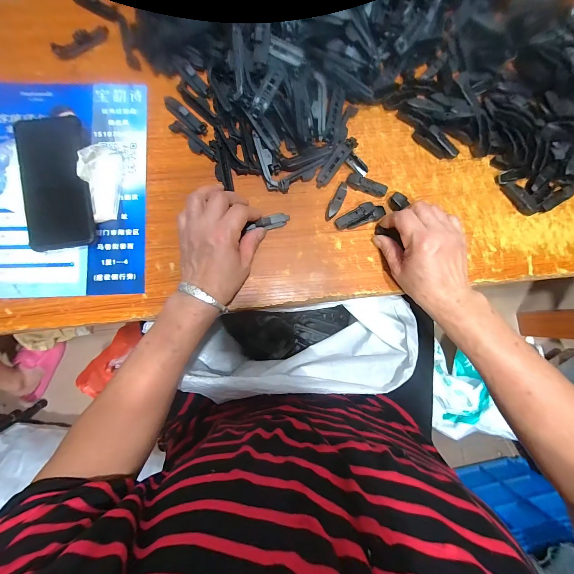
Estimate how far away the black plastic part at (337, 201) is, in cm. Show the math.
Endpoints: (347, 184), (326, 220)
True size: about 5.5 cm
Size in pixels = sqrt((347 - 326)^2 + (220 - 184)^2) = 42 px
Focal length: about 280 px
Depth = focal length * true size / size in pixels = 280 * 5.5 / 42 = 36.7 cm
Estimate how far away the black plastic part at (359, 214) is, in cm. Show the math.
Endpoints: (334, 224), (384, 208)
True size: about 6.8 cm
Size in pixels = sqrt((384 - 334)^2 + (224 - 208)^2) = 52 px
Depth = focal length * true size / size in pixels = 280 * 6.8 / 52 = 36.6 cm
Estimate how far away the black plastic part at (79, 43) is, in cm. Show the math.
Endpoints: (54, 54), (107, 28)
True size: about 8.0 cm
Size in pixels = sqrt((107 - 54)^2 + (54 - 28)^2) = 59 px
Depth = focal length * true size / size in pixels = 280 * 8.0 / 59 = 38.0 cm
